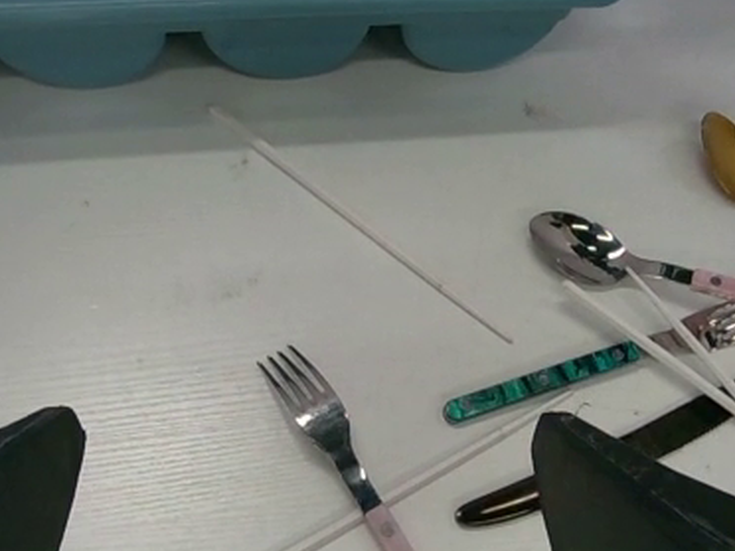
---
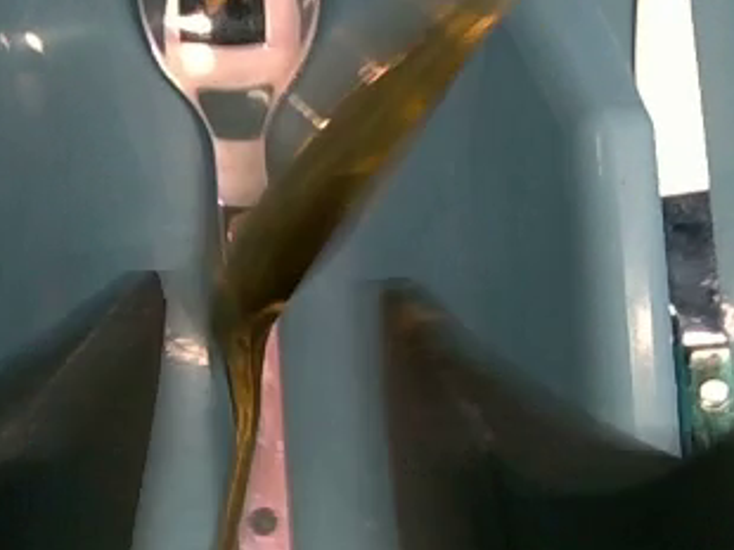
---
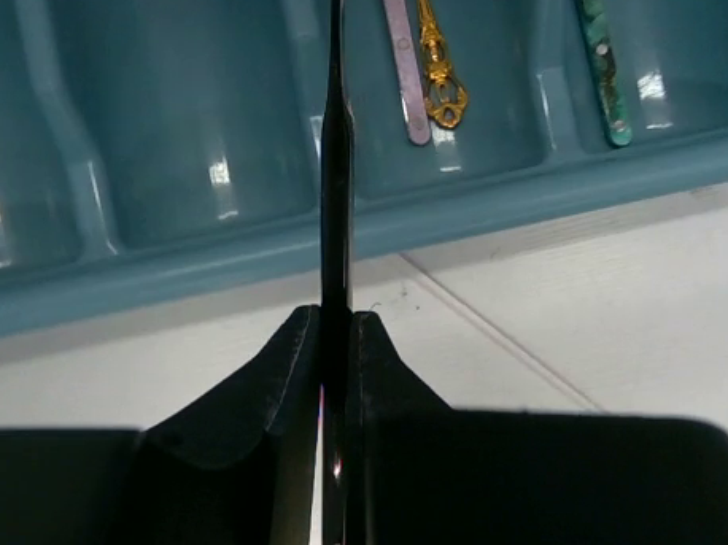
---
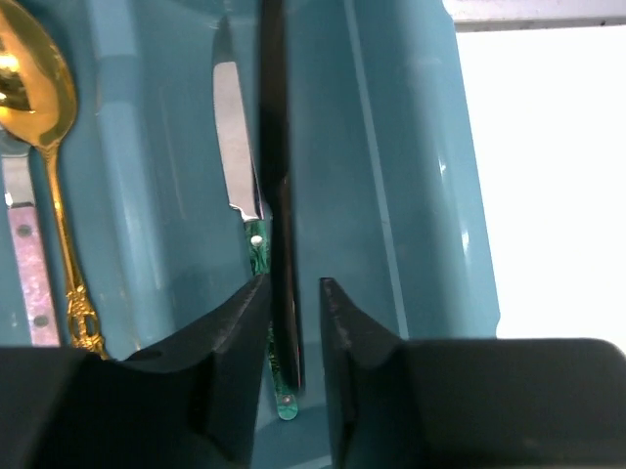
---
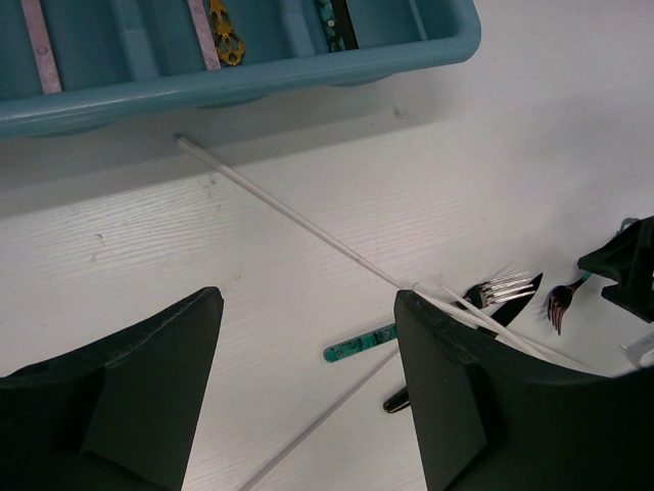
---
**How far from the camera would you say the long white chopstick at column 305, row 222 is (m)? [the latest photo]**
0.349 m from the camera.

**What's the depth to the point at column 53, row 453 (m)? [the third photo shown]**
Its depth is about 0.034 m.

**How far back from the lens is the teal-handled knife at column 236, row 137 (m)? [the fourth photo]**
Around 0.213 m.

